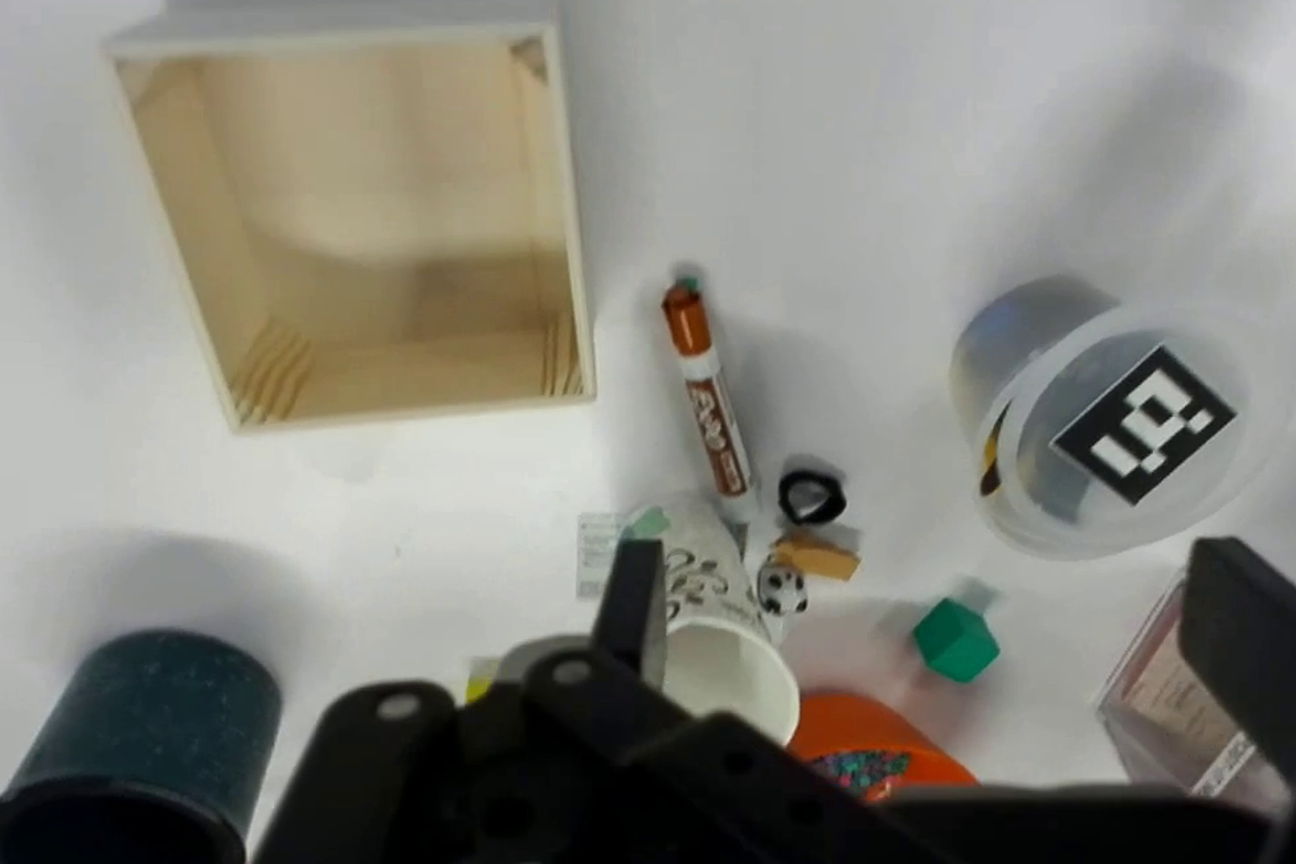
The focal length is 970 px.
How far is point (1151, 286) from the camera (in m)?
0.447
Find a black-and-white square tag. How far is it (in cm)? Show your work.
Pixel: (1155, 420)
Edge pixels: (1092, 474), (1199, 379)
Span in pixels = √((1199 - 1092)² + (474 - 379)²) = 143 px
Actual span ≈ 5.6 cm
Distance from the camera = focal length · actual span / span in pixels = 970 · 5.6 / 143 = 38.0 cm
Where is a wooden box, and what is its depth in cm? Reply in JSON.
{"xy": [354, 129], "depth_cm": 36.4}
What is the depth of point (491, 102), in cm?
36.6
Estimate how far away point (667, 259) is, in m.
0.415
